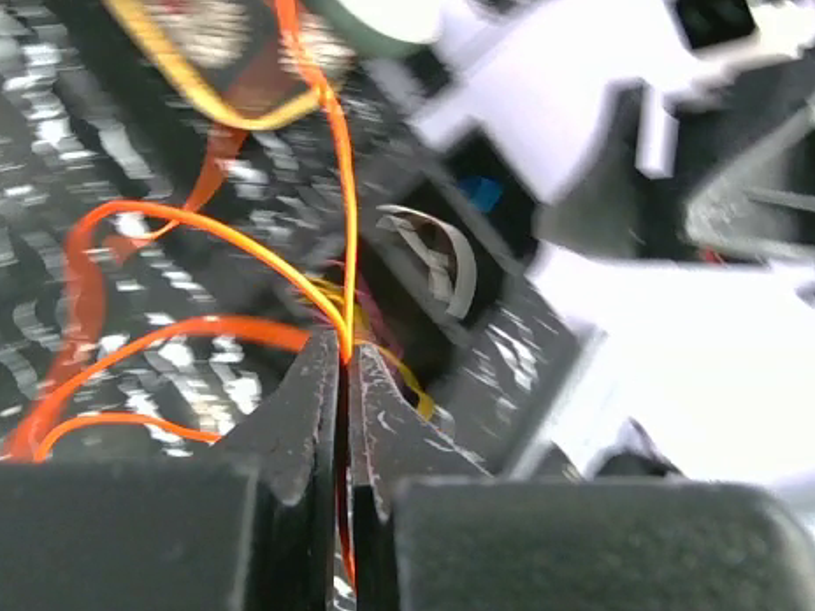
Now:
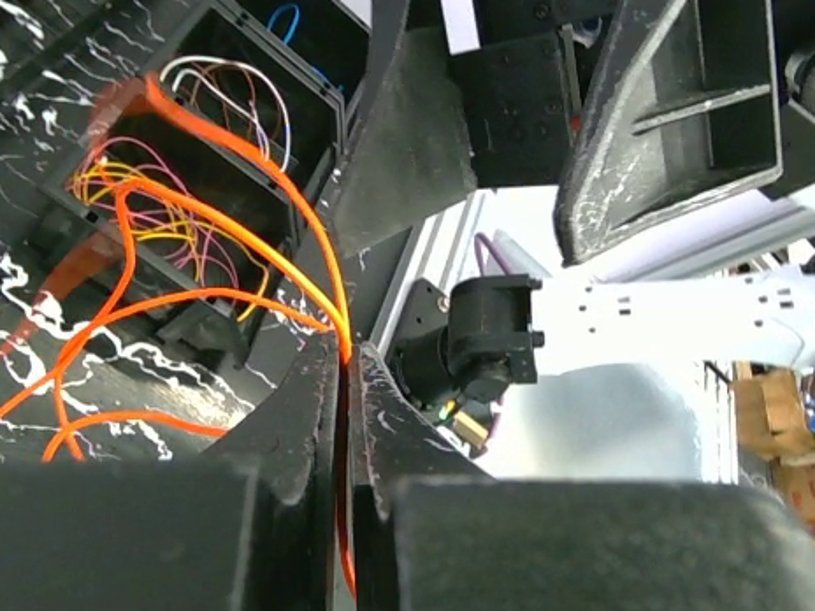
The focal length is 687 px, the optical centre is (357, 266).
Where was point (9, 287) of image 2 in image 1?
[219, 359]
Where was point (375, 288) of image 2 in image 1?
[506, 441]
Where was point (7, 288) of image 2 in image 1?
[217, 360]
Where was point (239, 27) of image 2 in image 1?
[440, 189]
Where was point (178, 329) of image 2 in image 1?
hidden
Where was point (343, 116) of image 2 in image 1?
[512, 281]
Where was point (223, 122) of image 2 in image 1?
[408, 263]
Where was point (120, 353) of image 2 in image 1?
hidden
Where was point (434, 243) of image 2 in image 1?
[567, 413]
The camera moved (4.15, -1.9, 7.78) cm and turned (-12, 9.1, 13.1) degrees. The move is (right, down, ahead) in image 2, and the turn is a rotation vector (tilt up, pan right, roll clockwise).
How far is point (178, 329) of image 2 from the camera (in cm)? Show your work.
Same point in image 1: hidden, so can't triangulate
Depth ≈ 48.6 cm
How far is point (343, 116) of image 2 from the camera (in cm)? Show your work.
Same point in image 1: (512, 281)
Lens distortion: small
With the camera's turn undone = (512, 281) rotated by (12, -9.1, -13.1) degrees = (386, 114)
Disparity in x = 386 - 343 = 43 px
Pixels from centre = 386 - 357 = 29 px
Depth = (focal length · move right - pixels from centre · move ahead) / disparity = (687 · 4.15 - 29 · 7.78) / 43 = (2851.05 - 225.62) / 43 = 2625.43 / 43 = 61.1 cm
